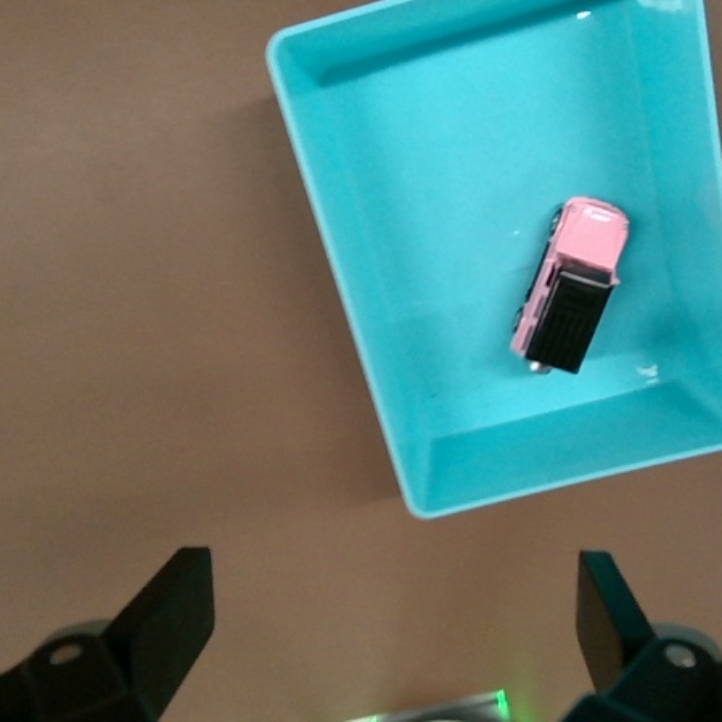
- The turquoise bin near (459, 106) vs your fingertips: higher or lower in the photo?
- higher
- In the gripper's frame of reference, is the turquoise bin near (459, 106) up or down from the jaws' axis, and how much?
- 19.0 centimeters up
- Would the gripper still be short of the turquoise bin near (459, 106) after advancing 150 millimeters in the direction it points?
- yes
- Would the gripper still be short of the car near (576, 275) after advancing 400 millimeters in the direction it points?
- no
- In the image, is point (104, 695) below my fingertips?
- yes
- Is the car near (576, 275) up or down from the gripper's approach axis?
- up
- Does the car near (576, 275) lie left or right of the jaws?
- right
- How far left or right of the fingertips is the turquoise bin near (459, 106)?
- 2.5 centimeters right
